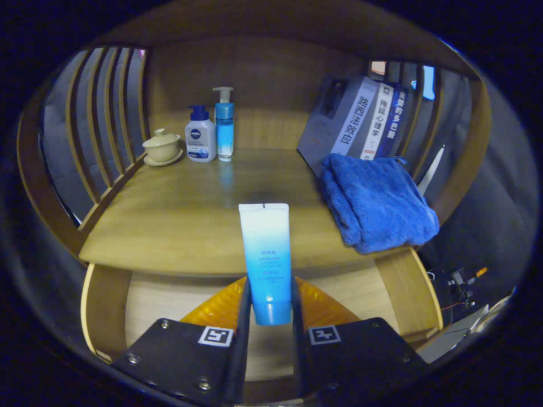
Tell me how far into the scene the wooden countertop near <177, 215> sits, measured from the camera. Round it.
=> 0.24 m
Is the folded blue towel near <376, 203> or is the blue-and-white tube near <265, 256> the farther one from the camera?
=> the folded blue towel
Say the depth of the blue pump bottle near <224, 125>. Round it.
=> 0.33 m
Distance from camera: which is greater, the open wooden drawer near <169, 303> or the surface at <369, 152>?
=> the surface at <369, 152>
